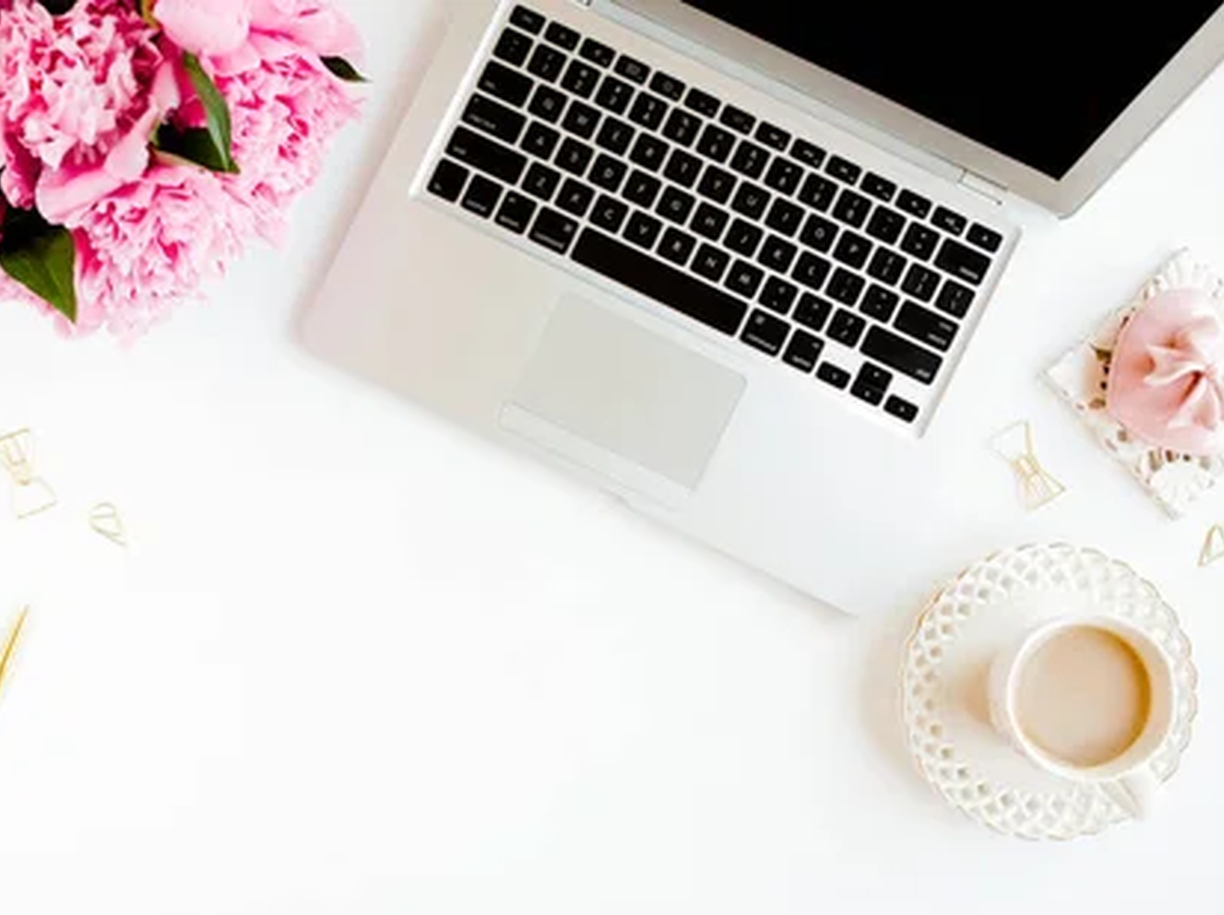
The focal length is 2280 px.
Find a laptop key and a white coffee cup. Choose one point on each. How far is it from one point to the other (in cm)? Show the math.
Laptop key: at (659, 282), depth: about 112.8 cm
White coffee cup: at (1089, 706), depth: about 111.1 cm
Gap in the image plane: about 29.4 cm
Depth gap = 112.8 - 111.1 = 1.7 cm
Straight-line distance = sqrt(gap in the image plane^2 + depth gap^2) = sqrt(29.4^2 + 1.7^2) = 29.4 cm
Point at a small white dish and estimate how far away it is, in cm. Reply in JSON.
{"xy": [973, 655], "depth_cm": 114.6}
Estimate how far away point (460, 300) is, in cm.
113.4
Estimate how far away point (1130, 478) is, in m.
1.16
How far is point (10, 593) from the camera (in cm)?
116.6
